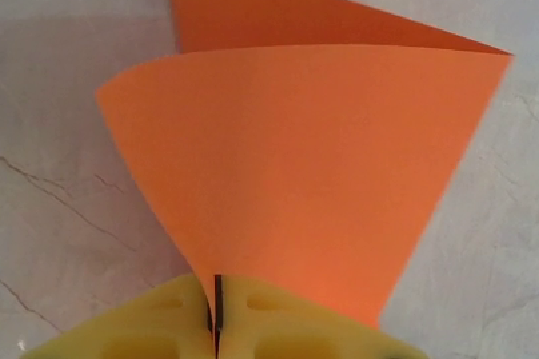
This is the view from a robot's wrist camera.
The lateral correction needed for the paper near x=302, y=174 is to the right.
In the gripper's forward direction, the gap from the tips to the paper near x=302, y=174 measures 6 cm.
